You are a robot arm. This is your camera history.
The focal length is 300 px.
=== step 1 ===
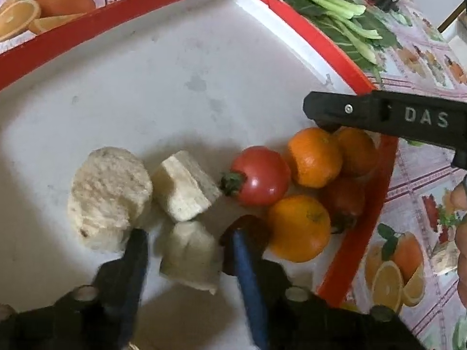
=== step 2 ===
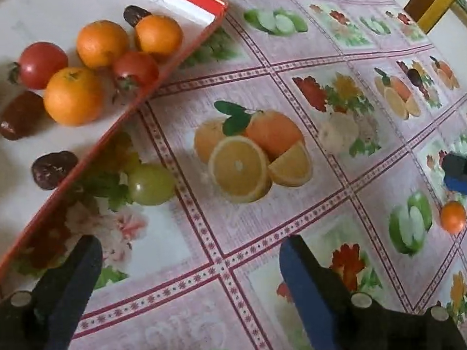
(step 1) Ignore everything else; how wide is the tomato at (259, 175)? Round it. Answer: 0.03 metres.
